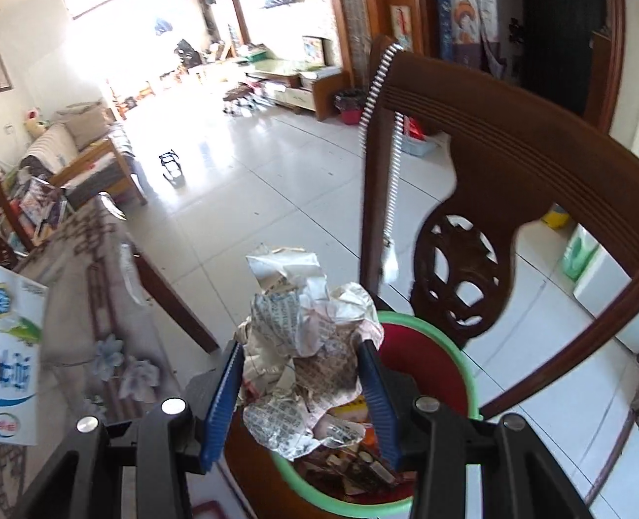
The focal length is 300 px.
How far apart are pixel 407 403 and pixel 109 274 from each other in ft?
1.54

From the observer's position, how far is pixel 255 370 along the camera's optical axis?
0.11 m

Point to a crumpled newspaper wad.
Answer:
[308, 356]

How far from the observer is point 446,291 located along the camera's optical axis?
1.291 feet

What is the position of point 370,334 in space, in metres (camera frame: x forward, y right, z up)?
(0.111, 0.019, -0.028)

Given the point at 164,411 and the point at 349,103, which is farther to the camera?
the point at 349,103

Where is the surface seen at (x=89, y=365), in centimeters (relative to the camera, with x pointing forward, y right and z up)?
(28.4, -28.9, -13.3)

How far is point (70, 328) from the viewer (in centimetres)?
32.8

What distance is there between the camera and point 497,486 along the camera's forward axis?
0.04 m

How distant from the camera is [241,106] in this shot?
293.2cm

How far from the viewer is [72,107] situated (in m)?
2.26

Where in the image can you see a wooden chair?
(500, 198)

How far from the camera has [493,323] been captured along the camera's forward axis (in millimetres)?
326

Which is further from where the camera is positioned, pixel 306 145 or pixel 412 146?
pixel 306 145

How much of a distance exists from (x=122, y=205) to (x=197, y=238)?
1047mm

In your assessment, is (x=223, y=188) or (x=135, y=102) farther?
(x=135, y=102)

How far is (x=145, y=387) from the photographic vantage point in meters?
0.27

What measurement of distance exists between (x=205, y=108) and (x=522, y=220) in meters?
3.90

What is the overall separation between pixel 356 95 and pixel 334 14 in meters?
0.72
